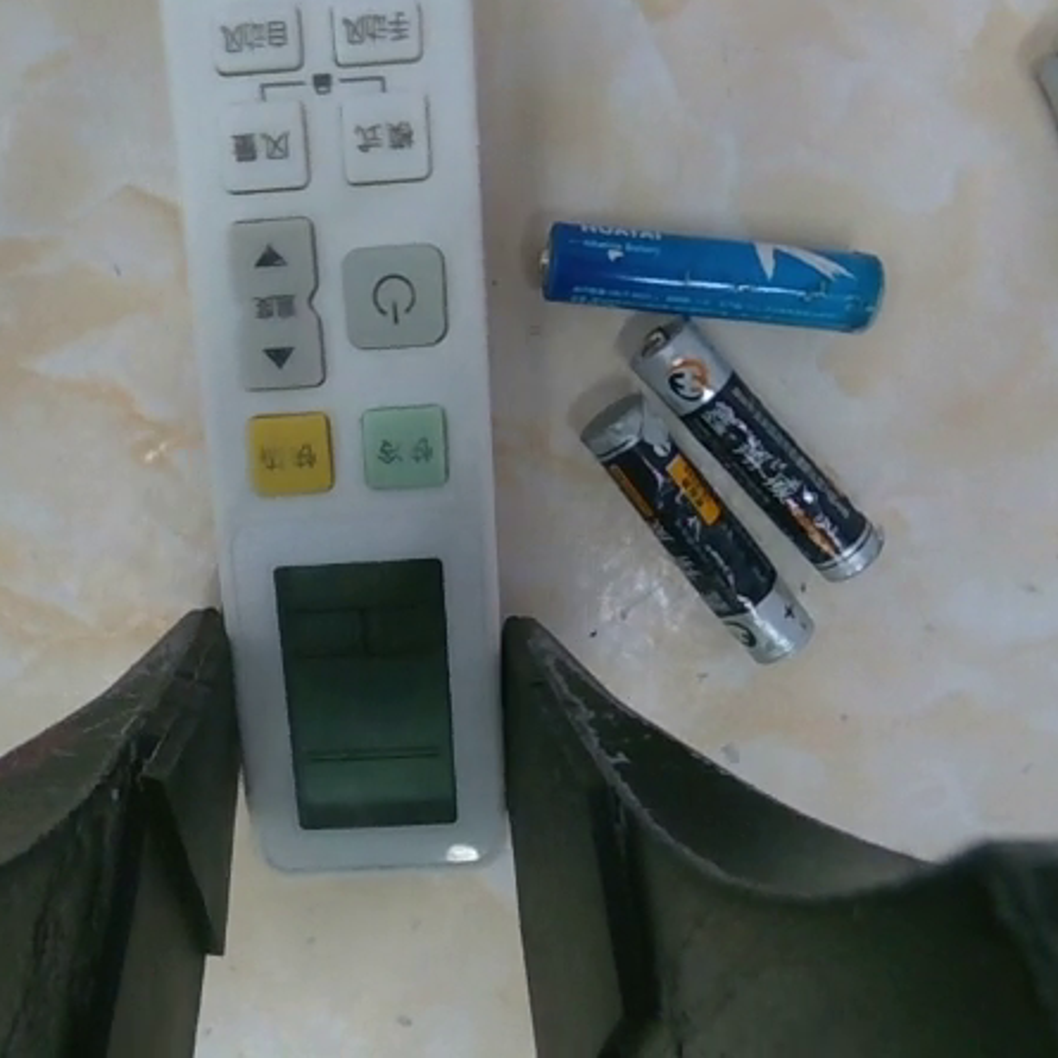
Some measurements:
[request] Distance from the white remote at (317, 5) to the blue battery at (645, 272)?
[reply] The distance is about 5.1 cm.
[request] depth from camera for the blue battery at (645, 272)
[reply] Estimated at 13.0 cm.
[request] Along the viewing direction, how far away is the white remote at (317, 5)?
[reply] The camera is 11.6 cm from the white remote at (317, 5).
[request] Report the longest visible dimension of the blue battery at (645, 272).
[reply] around 4.3 cm
